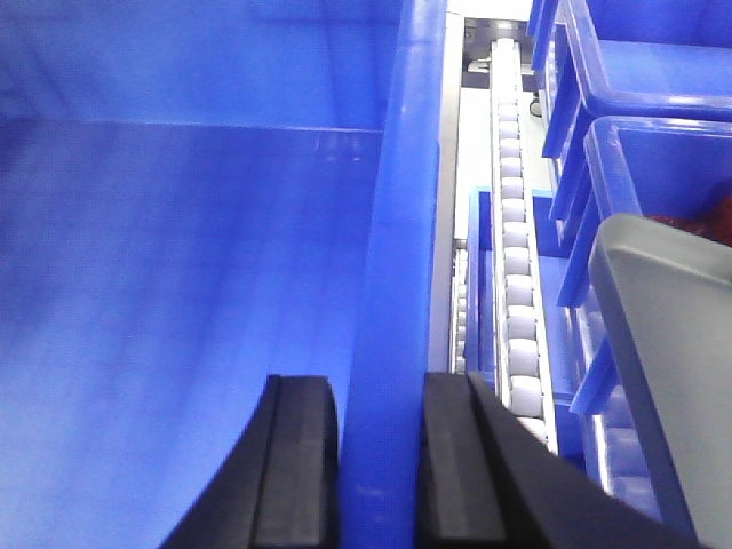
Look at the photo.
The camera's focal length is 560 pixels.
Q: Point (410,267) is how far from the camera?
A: 13.7 cm
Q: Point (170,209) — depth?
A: 35.2 cm
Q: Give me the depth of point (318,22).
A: 30.7 cm
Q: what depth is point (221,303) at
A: 31.1 cm
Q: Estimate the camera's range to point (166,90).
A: 36.5 cm
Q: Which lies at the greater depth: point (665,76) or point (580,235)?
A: point (665,76)
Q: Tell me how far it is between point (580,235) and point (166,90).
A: 30.8 cm
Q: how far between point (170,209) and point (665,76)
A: 61.7 cm
